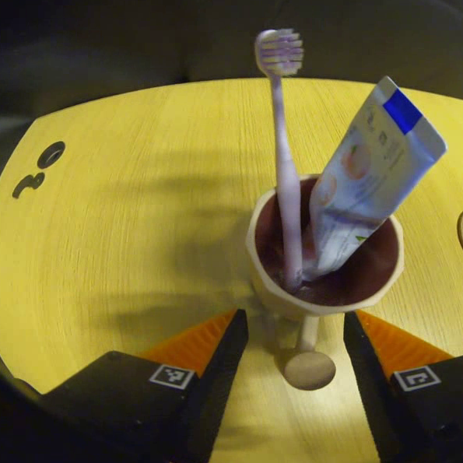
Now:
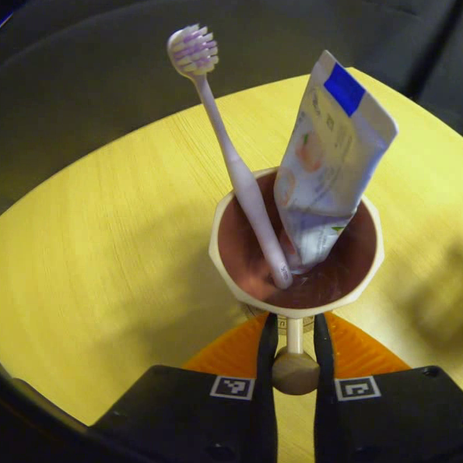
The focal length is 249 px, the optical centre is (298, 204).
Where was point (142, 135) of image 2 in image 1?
[364, 86]
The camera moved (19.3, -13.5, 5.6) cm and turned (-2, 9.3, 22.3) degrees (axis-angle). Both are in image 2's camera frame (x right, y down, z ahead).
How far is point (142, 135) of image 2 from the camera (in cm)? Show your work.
In image 1: (364, 86)
Lens distortion: too large to triangulate
Depth ≈ 30.9 cm
